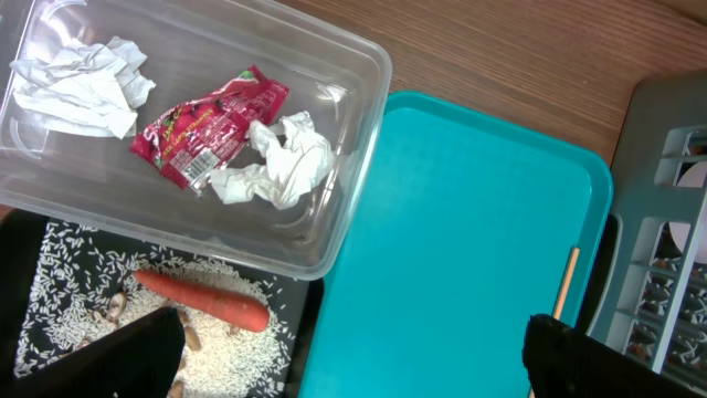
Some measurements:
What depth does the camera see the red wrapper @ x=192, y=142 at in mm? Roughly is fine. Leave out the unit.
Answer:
323
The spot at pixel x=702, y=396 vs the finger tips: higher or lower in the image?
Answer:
Lower
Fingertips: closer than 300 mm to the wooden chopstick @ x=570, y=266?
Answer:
No
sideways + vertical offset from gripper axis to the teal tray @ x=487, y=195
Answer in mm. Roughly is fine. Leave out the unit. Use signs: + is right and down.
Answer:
[149, 99]
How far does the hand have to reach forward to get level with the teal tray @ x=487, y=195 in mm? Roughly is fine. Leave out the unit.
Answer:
292
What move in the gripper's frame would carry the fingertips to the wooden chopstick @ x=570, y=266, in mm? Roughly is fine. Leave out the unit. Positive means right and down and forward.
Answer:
[255, 184, 272]
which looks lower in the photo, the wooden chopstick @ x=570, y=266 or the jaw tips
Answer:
The jaw tips
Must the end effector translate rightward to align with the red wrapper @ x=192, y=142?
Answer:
No
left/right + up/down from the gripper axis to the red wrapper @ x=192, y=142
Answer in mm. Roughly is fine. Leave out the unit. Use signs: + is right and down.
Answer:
[-146, 23]
